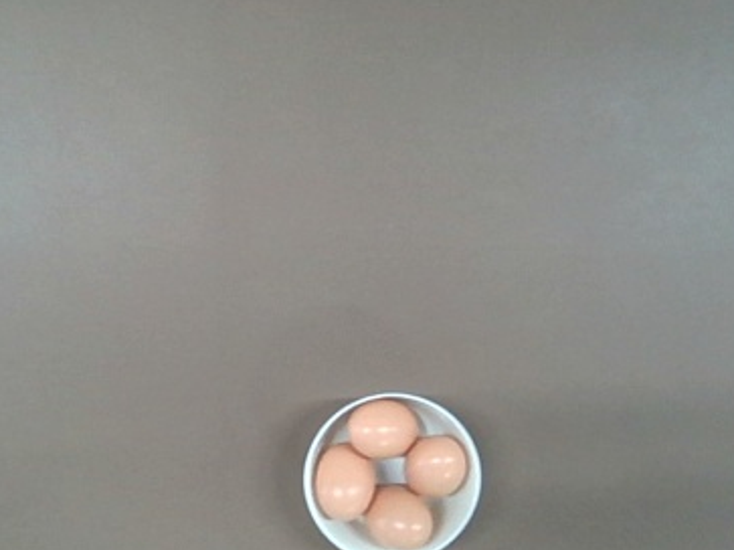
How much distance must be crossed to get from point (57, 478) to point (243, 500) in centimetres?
14.0

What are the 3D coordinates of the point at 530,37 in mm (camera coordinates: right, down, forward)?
(112, -165, 573)

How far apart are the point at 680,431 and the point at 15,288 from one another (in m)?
0.50

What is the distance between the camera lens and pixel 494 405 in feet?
1.90

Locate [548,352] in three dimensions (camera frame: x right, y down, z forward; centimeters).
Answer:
(13.0, 5.7, 58.1)

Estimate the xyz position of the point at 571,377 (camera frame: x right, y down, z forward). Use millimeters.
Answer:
(146, 75, 583)

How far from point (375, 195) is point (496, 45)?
0.13 meters

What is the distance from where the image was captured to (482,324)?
1.889 ft

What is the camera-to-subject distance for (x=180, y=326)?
0.56m

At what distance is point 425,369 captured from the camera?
573 millimetres

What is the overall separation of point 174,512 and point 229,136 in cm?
27.9

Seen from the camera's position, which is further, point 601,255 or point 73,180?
point 601,255

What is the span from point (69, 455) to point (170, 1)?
337 millimetres

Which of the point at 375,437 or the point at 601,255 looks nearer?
the point at 375,437

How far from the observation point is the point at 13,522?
1.808 ft

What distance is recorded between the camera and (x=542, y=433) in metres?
0.58

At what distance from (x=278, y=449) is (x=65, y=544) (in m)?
0.18

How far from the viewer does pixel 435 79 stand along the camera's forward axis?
1.863 ft

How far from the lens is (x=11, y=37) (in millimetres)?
540

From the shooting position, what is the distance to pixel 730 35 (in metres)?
0.58
